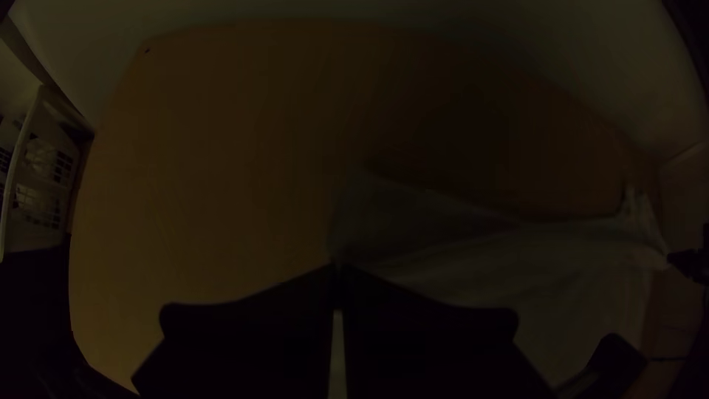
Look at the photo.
Input: Which is closest to the camera between the surface at column 511, row 138 and the surface at column 125, row 213? Answer in a sentence.
Output: The surface at column 125, row 213 is closest.
Input: Depth of the surface at column 230, row 211 from the viewer? Tell me briefly.
Output: Approximately 168 millimeters.
Input: Tell me how far it is between the surface at column 149, row 140 and the surface at column 509, row 235. Tell me briefly.
Output: Straight line: 312 millimeters.
Input: Let me know the depth of the surface at column 216, row 207. Tell me briefly.
Output: Roughly 168 millimeters.
Input: Depth of the surface at column 149, row 140 from the viewer? Tell me briefly.
Output: 178 millimeters.
Input: How far are the surface at column 513, row 224 and the surface at column 511, row 138 from each other? Tell me briefly.
Output: About 93 millimeters, straight-line.
Input: Report the point-to-point distance between the surface at column 230, row 211 and the surface at column 125, row 213. Tell me briefly.
Output: Roughly 105 millimeters.
